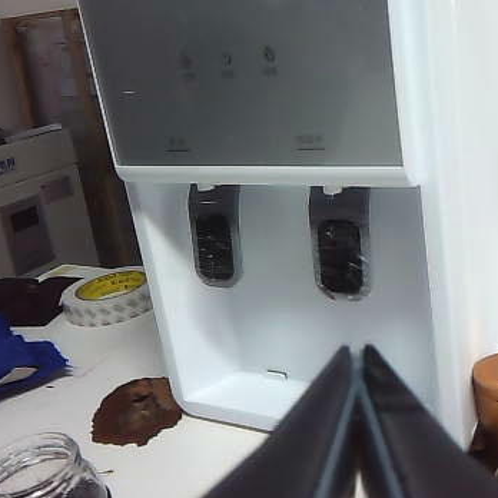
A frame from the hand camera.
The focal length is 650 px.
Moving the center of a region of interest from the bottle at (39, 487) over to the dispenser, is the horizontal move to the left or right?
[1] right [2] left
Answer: 1
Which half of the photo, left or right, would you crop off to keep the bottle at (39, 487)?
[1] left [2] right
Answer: 2
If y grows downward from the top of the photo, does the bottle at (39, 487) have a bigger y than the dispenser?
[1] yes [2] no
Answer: 1
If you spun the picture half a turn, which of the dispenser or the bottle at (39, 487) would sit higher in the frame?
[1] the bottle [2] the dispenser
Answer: 1
